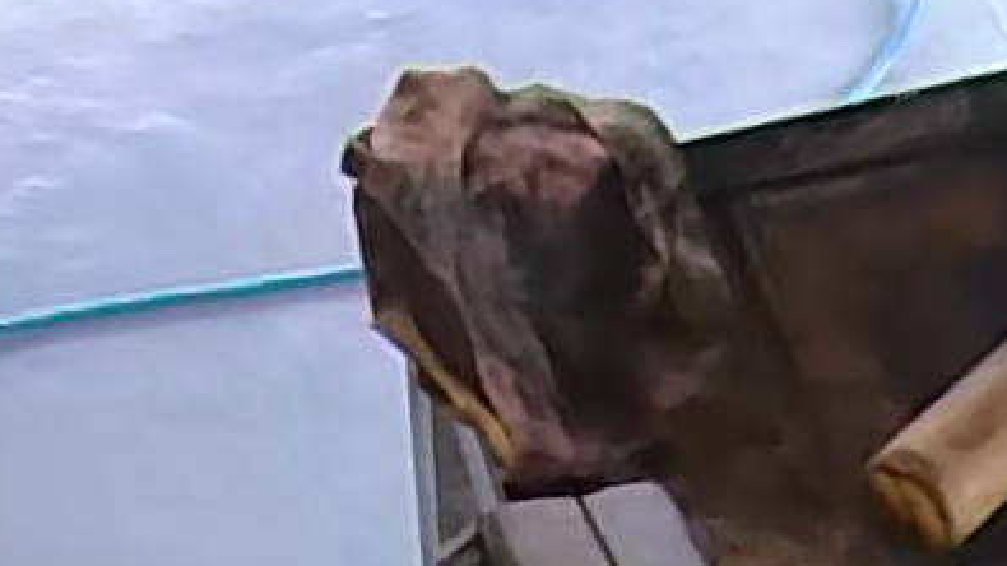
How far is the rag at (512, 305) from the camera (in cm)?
70.2
